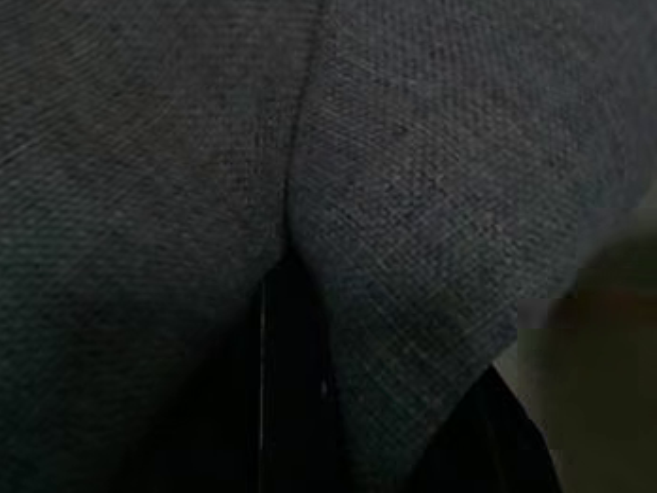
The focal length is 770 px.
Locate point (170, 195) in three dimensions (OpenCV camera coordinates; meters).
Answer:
(-0.015, -0.005, 0.073)

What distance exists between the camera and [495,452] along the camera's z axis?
6.8 centimetres

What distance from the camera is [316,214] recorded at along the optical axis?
0.077 meters

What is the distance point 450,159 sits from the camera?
75 mm

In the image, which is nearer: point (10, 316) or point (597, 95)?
point (10, 316)

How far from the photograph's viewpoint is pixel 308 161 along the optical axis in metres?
0.080

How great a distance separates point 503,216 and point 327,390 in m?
0.023

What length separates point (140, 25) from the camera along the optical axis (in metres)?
0.075

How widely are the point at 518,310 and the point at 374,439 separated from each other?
1.7 centimetres

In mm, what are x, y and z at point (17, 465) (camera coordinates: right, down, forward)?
(-26, 19, 65)

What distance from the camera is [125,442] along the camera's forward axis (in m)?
0.073

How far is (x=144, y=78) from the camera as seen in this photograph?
7.4 centimetres

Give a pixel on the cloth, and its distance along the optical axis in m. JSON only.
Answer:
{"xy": [48, 67], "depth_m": 0.067}

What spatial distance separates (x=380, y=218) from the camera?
0.242 ft

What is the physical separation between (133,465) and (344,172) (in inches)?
1.35

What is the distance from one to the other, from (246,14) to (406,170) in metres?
0.026
